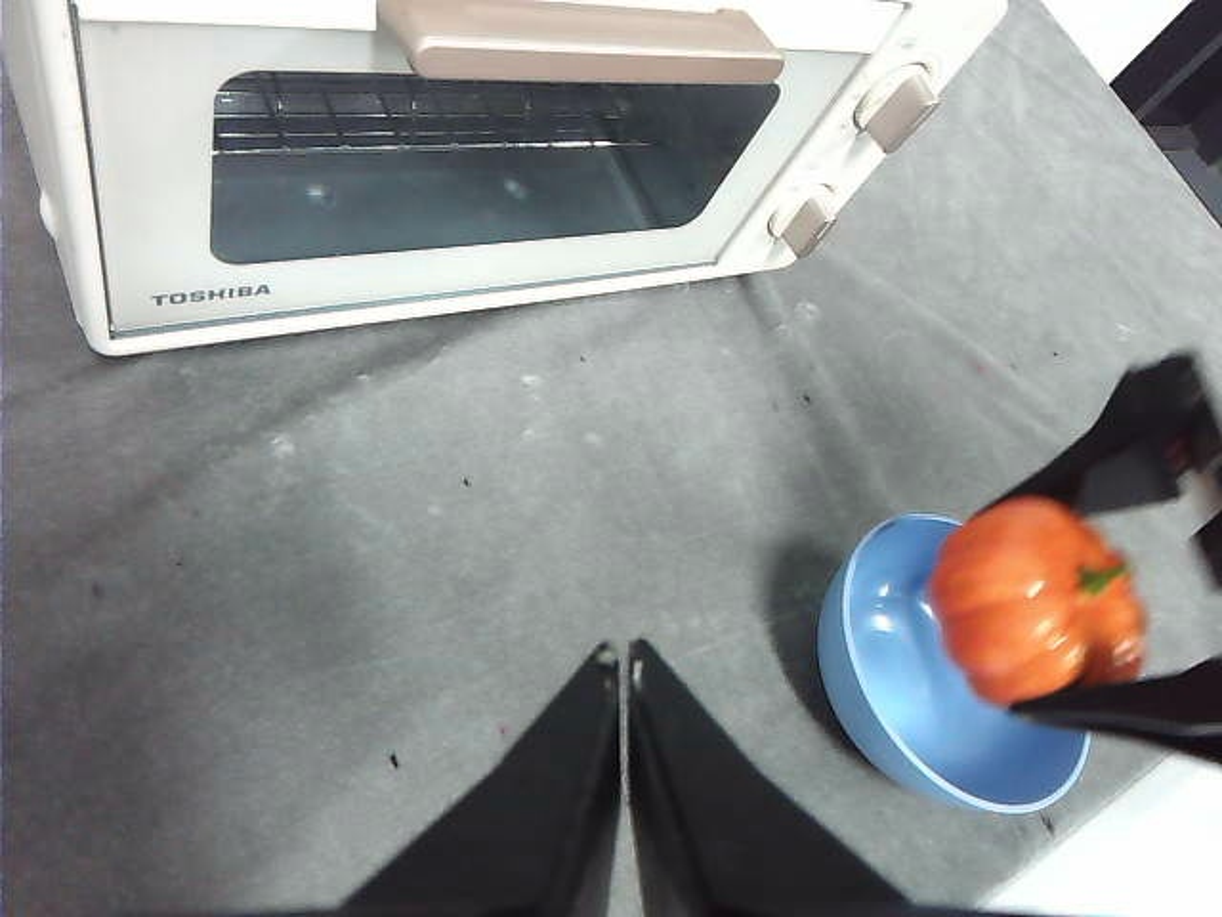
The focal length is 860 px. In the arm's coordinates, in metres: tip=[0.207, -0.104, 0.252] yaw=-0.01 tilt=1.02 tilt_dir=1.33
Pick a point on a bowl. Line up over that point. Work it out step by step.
Bowl: at (905, 705)
Where the gripper would land: (395, 911)
Gap right in the image ≈ 0.236 m
Gap up in the image ≈ 0.101 m
Image right, in the arm's axes = (cos(yaw), sin(yaw)) = (cos(-0.01), sin(-0.01)) = (1.000, -0.010)
Image up, in the arm's axes = (-sin(yaw), cos(yaw)) = (0.010, 1.000)
Move = gap right × image right + gap up × image up = 0.236 × (1.000, -0.010) + 0.101 × (0.010, 1.000) = (0.237, 0.099) m
Target = tip + move = (0.207, -0.104) + (0.237, 0.099) = (0.444, -0.005) m
Length of the move = √(0.237² + 0.099²) = 0.257 m
Lined up before moving (within 0.02 m)? 0.257 ≥ 0.02, so no
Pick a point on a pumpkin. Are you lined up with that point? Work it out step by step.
Pumpkin: at (1037, 606)
Where the gripper would land: (395, 911)
Gap right in the image ≈ 0.190 m
Gap up in the image ≈ 0.086 m
Image right, in the arm's axes = (cos(yaw), sin(yaw)) = (cos(-0.01), sin(-0.01)) = (1.000, -0.010)
Image up, in the arm's axes = (-sin(yaw), cos(yaw)) = (0.010, 1.000)
Move = gap right × image right + gap up × image up = 0.190 × (1.000, -0.010) + 0.086 × (0.010, 1.000) = (0.191, 0.084) m
Target = tip + move = (0.207, -0.104) + (0.191, 0.084) = (0.398, -0.020) m
Length of the move = √(0.191² + 0.084²) = 0.209 m
Lined up (within 0.02 m)? 0.209 ≥ 0.02, so no
